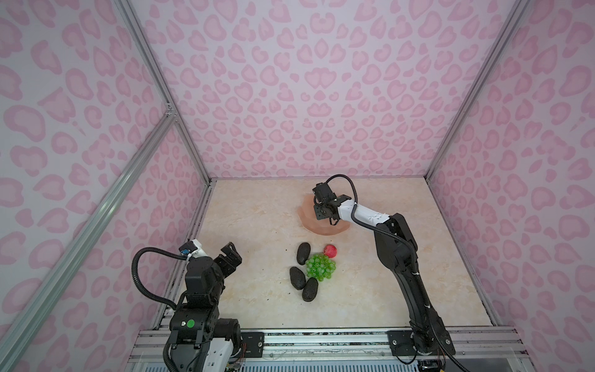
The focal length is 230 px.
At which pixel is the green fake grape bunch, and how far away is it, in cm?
(319, 266), 86.0 cm
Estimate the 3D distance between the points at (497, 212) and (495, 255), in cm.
15.9
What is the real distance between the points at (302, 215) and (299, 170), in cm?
29.6
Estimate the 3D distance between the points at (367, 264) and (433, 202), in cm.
49.3
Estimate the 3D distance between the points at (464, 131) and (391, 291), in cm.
74.0
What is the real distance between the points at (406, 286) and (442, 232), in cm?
54.5
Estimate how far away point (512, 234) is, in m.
0.787
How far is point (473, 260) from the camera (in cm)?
96.4
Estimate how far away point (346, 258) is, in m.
0.936
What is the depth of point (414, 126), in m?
1.041
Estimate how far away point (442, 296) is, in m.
0.847
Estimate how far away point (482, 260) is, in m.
0.915
